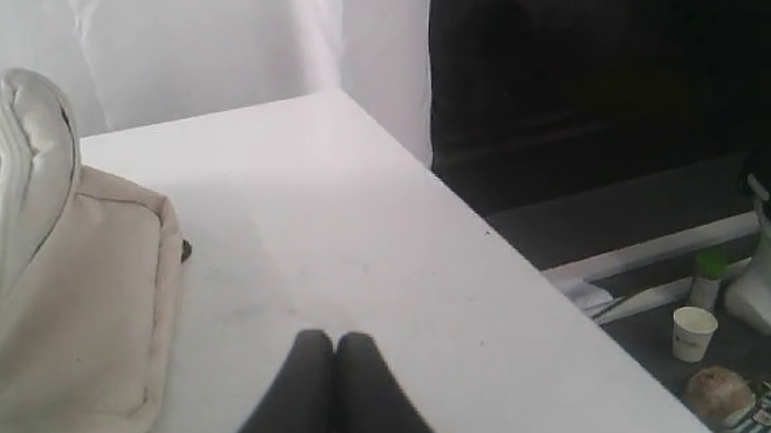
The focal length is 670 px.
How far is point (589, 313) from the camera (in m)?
1.373
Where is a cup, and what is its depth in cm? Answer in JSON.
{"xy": [696, 326], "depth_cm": 124.3}
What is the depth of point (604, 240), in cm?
161.7
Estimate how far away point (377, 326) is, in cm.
40.5
